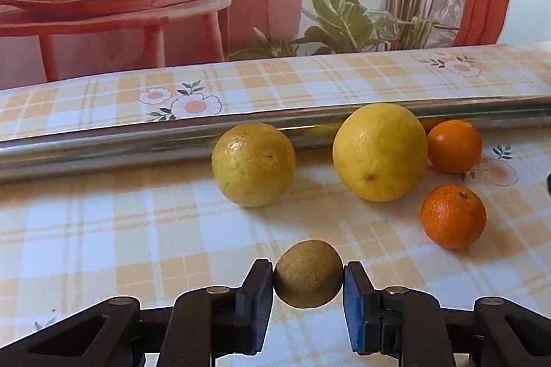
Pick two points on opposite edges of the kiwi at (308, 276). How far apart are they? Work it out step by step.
True span ~ 2.4 cm
Opposite edges: (308, 239), (308, 308)
Span in the image = 308 - 239 = 69 px
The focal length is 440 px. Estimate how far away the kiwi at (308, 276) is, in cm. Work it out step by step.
Depth = focal length * true span / span in the image = 440 * 2.4 / 69 = 15.3 cm
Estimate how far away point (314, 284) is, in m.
0.143
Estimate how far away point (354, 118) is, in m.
0.244
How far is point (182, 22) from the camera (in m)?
0.630
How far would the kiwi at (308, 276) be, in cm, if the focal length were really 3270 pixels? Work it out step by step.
Depth = focal length * true span / span in the image = 3270 * 2.4 / 69 = 113.7 cm
